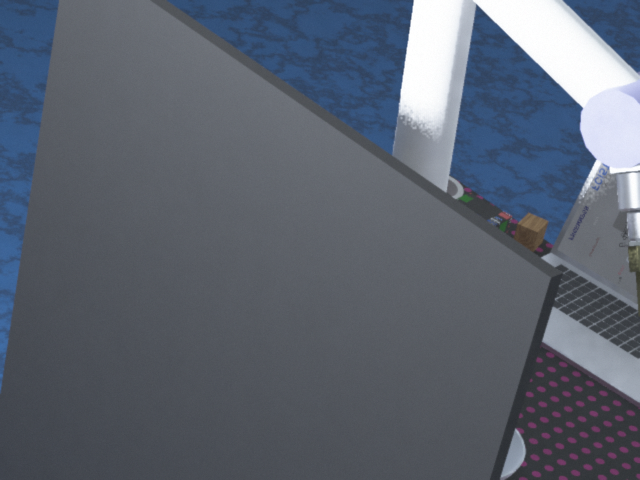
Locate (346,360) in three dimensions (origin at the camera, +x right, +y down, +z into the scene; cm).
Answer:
(3.1, 14.2, 254.7)

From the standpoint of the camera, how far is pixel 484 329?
236.9 cm

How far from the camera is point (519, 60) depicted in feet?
18.795

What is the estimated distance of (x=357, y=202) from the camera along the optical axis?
97.16 inches

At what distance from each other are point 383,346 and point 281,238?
19.2 cm

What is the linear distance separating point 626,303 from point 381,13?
2.600 m

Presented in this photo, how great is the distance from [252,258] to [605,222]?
90.5 cm

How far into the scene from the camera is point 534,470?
9.603 feet

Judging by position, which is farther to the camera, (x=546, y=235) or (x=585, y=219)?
(x=546, y=235)

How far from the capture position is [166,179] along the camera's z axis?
2.712m

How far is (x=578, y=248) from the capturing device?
3.384 m

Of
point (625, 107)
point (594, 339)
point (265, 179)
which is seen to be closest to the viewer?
point (265, 179)

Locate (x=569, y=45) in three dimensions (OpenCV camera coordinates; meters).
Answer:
(0.323, -0.252, 2.801)

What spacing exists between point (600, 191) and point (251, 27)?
234.1 cm

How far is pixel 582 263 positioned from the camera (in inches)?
133.02

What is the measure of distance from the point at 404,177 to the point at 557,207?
8.942ft

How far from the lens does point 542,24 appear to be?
2.801m

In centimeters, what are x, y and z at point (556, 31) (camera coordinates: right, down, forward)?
(30.7, -27.0, 280.1)

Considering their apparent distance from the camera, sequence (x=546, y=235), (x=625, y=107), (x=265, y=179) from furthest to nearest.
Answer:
(x=546, y=235) > (x=625, y=107) > (x=265, y=179)

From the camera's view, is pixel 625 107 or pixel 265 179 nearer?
pixel 265 179

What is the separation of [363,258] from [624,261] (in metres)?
0.956

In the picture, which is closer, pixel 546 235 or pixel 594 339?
pixel 594 339

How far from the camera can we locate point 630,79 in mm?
2808
